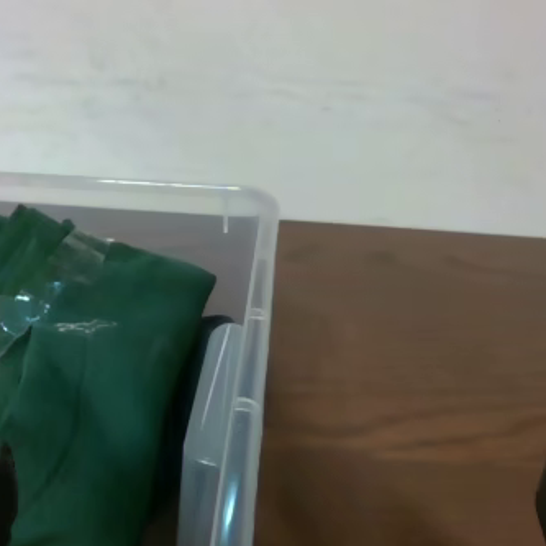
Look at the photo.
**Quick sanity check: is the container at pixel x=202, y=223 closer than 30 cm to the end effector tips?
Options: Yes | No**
Yes

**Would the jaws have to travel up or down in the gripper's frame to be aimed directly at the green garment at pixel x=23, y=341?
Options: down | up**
down

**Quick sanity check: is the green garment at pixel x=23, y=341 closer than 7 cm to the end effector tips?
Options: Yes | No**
No

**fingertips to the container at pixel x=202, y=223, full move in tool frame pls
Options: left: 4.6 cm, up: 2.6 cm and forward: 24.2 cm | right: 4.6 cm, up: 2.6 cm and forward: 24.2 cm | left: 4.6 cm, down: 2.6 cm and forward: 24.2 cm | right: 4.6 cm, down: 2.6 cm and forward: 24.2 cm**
left: 4.6 cm, down: 2.6 cm and forward: 24.2 cm

